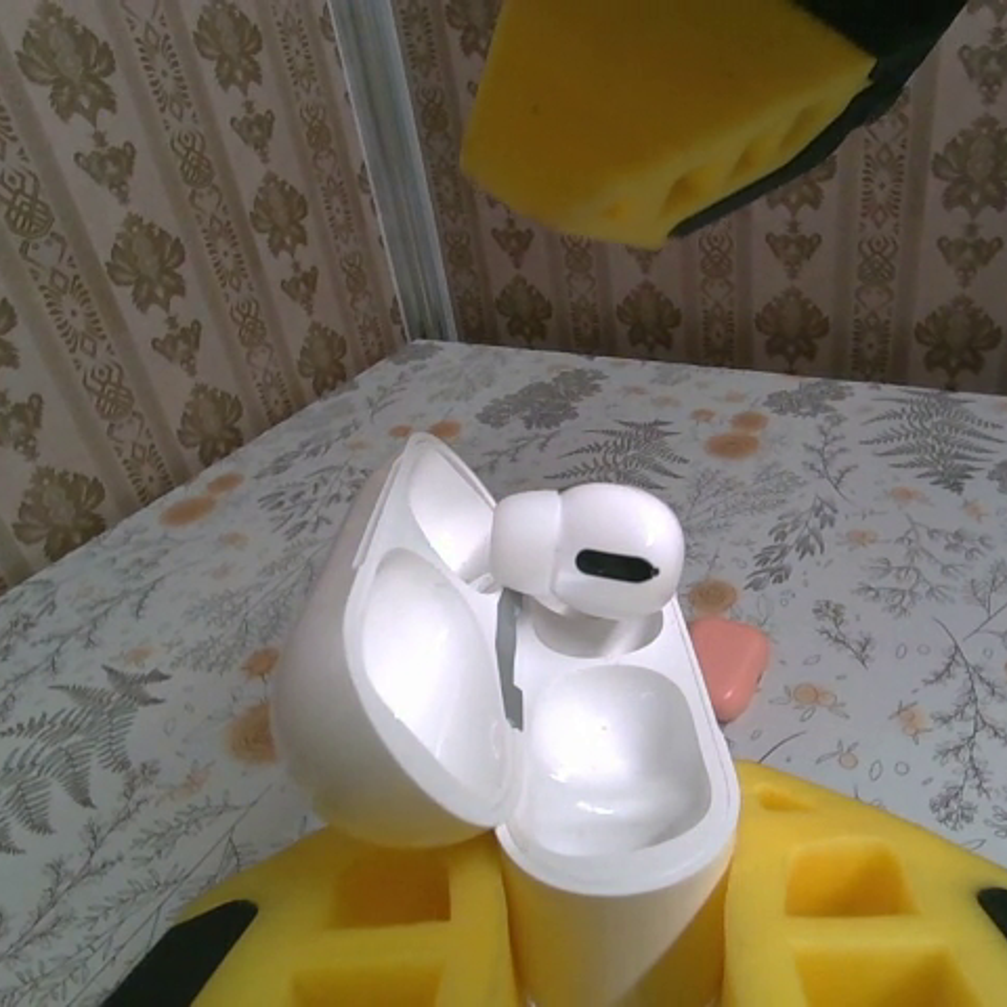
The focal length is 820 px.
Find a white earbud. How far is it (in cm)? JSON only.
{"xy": [584, 556], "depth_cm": 8.6}
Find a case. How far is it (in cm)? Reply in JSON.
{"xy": [447, 695], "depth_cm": 6.6}
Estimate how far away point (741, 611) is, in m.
0.452
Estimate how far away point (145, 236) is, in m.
0.611
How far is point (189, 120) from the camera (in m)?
0.629
